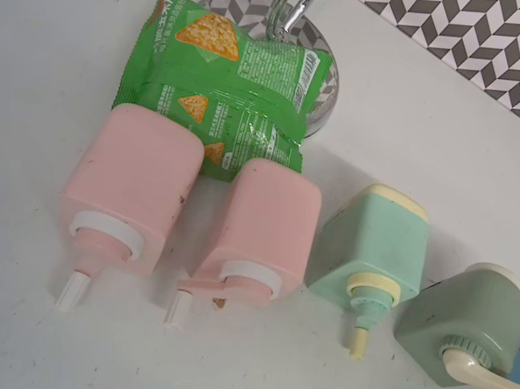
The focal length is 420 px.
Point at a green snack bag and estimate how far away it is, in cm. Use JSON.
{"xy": [225, 70], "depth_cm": 29.9}
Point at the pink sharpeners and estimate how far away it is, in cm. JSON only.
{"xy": [132, 193], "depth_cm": 21.6}
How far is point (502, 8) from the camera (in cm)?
49.2
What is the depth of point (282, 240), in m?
0.246
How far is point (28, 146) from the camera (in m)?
0.281
